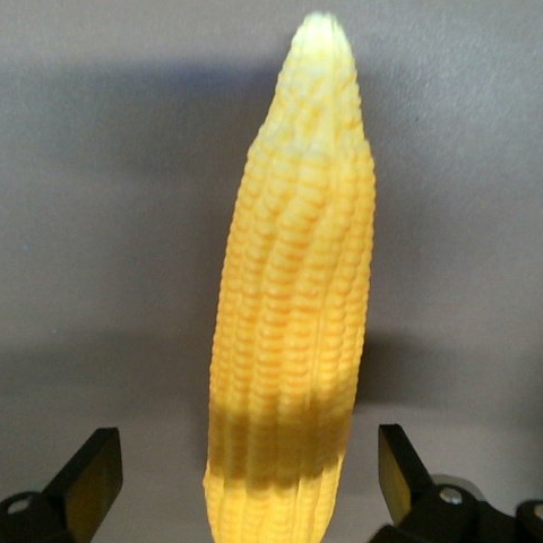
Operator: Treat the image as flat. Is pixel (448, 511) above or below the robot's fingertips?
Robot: below
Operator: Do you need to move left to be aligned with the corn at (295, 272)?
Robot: no
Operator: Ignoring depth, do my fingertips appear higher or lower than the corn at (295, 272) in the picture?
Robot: lower
